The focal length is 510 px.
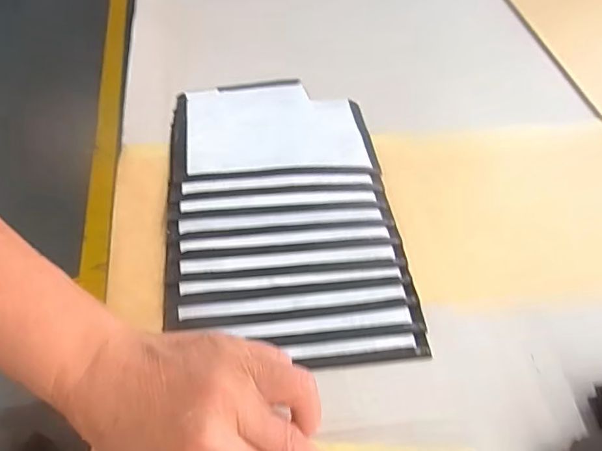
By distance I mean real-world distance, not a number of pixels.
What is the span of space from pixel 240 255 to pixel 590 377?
24.3cm

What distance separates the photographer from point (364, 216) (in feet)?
1.316

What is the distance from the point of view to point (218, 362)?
0.848ft

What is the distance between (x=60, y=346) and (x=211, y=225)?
14.8 cm

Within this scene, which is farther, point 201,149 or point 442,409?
point 201,149

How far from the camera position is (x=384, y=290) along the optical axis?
36.3 centimetres

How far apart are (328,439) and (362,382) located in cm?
4.2

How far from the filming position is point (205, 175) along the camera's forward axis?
0.413 m

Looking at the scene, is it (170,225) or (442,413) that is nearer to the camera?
(442,413)

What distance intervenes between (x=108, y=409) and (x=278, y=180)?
218 mm

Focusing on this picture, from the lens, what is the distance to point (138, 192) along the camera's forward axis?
1.347 feet

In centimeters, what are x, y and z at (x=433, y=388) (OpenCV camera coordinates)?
(8.3, 10.3, 32.4)

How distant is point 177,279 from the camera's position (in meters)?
0.354

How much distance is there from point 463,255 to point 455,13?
0.409 m

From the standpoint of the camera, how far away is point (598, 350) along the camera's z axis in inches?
13.11

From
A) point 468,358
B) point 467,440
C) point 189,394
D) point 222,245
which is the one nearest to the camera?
point 189,394

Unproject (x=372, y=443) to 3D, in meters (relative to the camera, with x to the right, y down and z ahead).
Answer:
(0.042, 0.128, 0.300)

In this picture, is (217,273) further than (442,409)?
Yes

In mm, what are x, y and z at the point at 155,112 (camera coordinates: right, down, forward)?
(-212, -165, 746)

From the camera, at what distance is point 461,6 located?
697mm

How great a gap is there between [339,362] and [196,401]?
0.377 feet

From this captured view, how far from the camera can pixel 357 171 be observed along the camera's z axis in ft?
1.406

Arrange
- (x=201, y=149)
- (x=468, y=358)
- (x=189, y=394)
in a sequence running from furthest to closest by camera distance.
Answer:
(x=201, y=149)
(x=468, y=358)
(x=189, y=394)
